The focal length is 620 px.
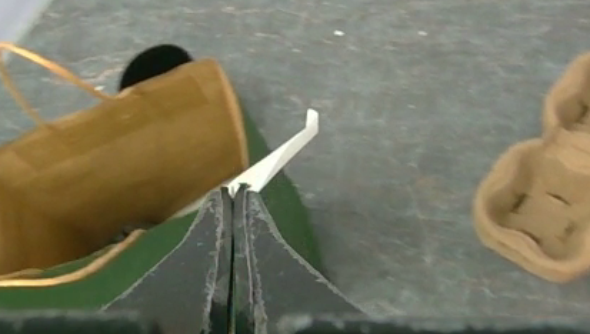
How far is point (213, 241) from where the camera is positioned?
0.11 meters

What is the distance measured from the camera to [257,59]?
761mm

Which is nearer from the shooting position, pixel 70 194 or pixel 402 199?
pixel 70 194

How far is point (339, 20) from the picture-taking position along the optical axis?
0.76 m

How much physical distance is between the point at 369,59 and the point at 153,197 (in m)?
0.31

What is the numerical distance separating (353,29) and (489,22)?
0.15 metres

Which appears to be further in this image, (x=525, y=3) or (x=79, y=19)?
(x=79, y=19)

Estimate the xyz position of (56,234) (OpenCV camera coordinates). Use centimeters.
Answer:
(-21.4, 6.1, 53.9)

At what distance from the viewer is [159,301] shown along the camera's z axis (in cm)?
8.2

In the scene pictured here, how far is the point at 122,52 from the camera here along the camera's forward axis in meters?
0.82

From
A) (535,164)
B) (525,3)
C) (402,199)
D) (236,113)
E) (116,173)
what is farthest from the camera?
(525,3)

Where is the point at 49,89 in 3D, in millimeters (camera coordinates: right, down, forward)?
(-342, -108, 829)

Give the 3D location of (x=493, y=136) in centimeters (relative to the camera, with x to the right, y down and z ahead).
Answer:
(20.0, -3.2, 64.6)

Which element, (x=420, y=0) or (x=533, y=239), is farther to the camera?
(x=420, y=0)

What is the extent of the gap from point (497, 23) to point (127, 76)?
16.28 inches

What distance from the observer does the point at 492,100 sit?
66.2cm

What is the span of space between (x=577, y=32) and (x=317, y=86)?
282 mm

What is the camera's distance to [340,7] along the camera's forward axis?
76.4 cm

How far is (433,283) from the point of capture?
598 millimetres

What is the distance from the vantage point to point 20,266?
0.47 metres

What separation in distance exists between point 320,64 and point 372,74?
0.06 m

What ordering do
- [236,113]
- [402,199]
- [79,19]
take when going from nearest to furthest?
[236,113] → [402,199] → [79,19]

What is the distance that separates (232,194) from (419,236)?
0.50m
